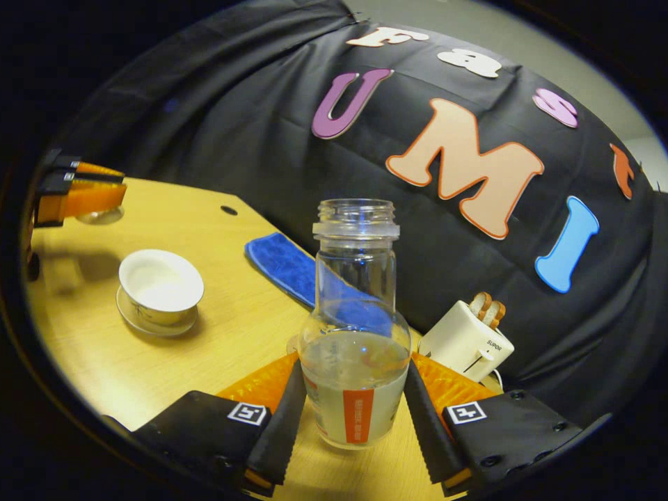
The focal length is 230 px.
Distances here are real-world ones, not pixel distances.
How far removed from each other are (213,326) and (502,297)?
0.608 metres

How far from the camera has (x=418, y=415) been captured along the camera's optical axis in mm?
67

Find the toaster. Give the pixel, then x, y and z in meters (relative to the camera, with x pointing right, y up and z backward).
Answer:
(467,342), at (0.214, -0.172, -0.285)

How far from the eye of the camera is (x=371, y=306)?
0.295ft

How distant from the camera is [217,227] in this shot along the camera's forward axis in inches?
20.60

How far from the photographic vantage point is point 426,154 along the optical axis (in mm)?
481

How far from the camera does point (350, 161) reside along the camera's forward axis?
0.567m

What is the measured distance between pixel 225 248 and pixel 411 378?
471mm

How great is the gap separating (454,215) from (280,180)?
1.733 ft

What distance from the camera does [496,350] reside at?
25.3 cm

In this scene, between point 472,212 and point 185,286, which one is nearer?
point 185,286

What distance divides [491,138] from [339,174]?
0.448 meters

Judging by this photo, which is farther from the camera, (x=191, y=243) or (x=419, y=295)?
(x=419, y=295)

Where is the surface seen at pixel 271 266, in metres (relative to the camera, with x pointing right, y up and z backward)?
(-0.129, -0.037, -0.443)

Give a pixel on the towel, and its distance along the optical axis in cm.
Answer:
[284, 264], 48.2 cm

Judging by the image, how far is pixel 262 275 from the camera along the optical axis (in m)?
0.435

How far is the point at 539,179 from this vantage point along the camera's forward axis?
14.23 inches

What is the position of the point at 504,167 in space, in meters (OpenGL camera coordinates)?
(0.425, 0.249, -0.401)
